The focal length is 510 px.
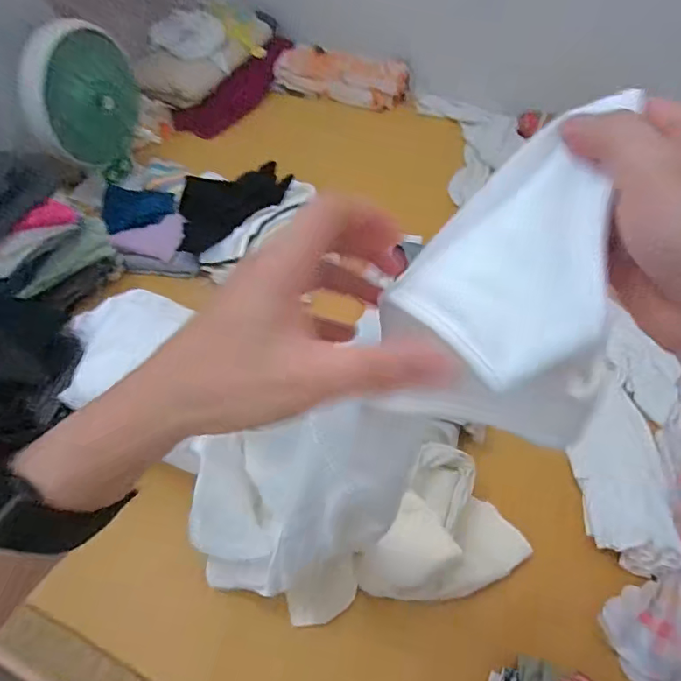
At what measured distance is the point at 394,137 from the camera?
1659 mm

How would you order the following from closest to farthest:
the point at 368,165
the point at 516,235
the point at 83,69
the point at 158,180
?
1. the point at 516,235
2. the point at 83,69
3. the point at 158,180
4. the point at 368,165

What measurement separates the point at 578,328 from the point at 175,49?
5.597 ft

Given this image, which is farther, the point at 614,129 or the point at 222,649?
the point at 222,649

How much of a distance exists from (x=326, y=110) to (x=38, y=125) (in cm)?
86.7

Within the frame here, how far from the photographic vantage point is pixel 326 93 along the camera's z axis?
5.418ft

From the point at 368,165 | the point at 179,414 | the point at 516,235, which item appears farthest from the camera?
the point at 368,165

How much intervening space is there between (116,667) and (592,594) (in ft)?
2.364

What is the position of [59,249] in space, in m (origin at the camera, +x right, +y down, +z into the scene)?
(-0.549, -0.179, 0.995)

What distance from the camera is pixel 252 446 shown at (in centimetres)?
71.4

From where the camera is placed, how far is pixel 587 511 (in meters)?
0.859

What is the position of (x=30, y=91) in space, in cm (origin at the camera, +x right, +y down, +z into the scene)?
(-64.9, -52.0, 106.3)

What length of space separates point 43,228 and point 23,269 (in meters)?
0.088

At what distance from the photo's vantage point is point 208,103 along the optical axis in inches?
59.50

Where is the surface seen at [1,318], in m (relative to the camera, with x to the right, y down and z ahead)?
(-0.646, -0.043, 0.969)

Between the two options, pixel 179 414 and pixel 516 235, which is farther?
pixel 516 235

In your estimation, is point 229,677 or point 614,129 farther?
point 229,677

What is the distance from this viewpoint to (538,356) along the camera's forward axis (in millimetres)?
195

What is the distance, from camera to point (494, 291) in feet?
0.689

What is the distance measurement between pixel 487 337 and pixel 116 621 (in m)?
0.749

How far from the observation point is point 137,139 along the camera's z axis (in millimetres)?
1293

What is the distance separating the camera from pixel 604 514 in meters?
0.839

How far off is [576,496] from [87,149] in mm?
1264
